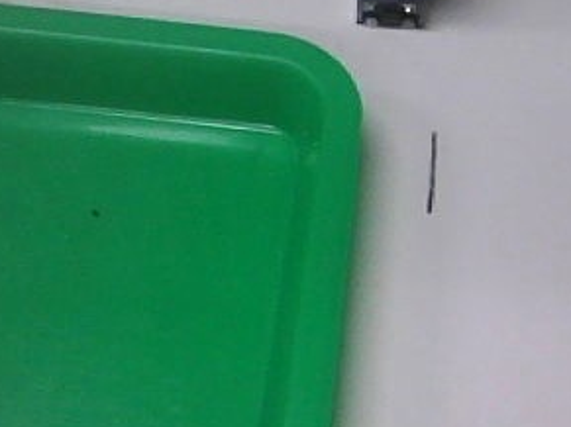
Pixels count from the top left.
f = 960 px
### What's the camera's distance to the spot at column 187, row 241 in cm? No need to be exact.
36 cm

### Depth estimate for the spot at column 348, row 243, please. Give it in cm. No need to be exact.
33 cm

### Estimate depth: the spot at column 289, row 185. Give it in cm. No need to be exact.
37 cm

